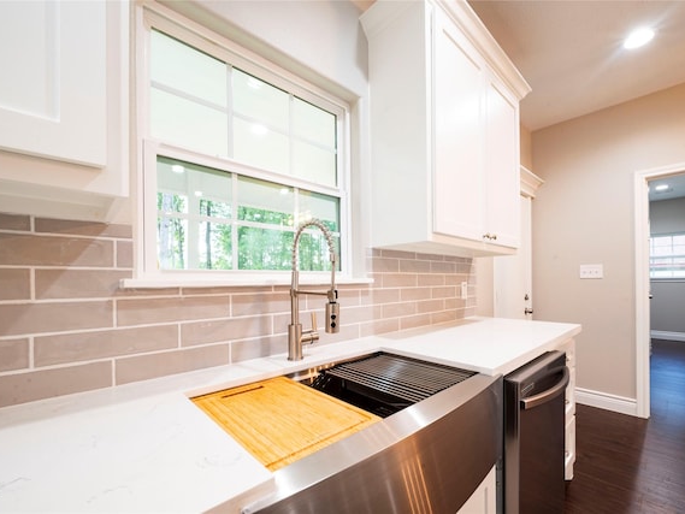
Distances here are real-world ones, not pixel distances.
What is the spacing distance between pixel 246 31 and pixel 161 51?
30cm

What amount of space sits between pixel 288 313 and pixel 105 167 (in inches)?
30.4

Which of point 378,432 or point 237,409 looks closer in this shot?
point 378,432

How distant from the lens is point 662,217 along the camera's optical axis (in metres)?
5.49

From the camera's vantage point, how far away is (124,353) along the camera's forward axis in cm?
83

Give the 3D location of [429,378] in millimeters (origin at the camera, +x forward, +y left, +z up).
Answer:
(954, -275, -384)

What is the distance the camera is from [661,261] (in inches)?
217

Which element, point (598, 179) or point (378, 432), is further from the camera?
point (598, 179)

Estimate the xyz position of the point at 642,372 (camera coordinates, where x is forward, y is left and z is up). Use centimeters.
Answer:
(247, -250, -96)

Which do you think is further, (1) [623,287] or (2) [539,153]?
(2) [539,153]

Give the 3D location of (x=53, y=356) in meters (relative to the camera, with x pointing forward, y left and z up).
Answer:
(0.74, 0.69, -0.24)

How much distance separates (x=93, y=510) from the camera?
38 cm

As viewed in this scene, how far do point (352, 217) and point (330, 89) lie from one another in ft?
2.03

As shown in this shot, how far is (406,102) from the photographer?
137 cm

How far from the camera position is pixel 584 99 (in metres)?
2.59

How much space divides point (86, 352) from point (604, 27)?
295cm

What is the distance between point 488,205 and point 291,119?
43.4 inches

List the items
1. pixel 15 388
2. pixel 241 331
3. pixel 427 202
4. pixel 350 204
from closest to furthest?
pixel 15 388
pixel 241 331
pixel 427 202
pixel 350 204

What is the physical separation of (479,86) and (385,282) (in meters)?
1.13

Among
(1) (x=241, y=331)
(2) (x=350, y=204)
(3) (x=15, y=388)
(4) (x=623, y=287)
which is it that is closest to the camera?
(3) (x=15, y=388)

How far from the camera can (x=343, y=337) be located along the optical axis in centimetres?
137

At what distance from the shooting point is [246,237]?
121 centimetres

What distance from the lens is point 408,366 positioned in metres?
1.08
